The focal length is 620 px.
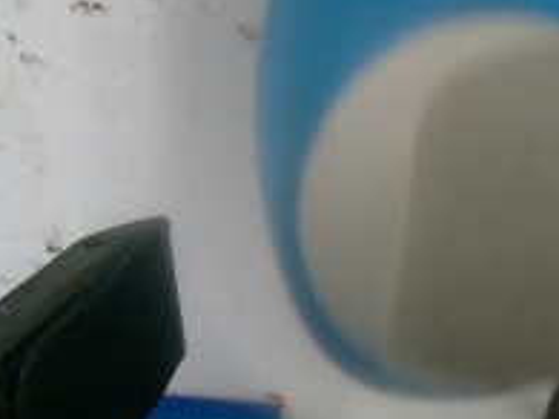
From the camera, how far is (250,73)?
0.283m

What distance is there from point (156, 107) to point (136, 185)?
3.9 cm

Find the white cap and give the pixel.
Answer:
(494,196)

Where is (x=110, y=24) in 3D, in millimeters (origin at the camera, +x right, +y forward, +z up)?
(-71, 287, 79)

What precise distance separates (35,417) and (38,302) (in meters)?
0.014

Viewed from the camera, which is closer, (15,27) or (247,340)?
(15,27)

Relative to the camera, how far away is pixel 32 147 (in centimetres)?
31.3

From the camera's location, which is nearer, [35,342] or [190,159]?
[35,342]

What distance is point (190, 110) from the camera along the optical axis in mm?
294

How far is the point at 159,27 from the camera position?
28.4cm

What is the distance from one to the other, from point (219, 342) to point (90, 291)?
259mm

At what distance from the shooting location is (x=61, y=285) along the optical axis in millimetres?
81

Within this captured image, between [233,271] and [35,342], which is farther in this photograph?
[233,271]

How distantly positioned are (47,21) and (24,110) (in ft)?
0.139

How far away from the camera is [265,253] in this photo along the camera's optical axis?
0.312 meters

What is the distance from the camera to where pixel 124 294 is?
0.285 ft

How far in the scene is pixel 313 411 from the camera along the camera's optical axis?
337mm

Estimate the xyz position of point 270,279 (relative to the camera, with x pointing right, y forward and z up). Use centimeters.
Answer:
(-0.3, 31.6, -3.5)
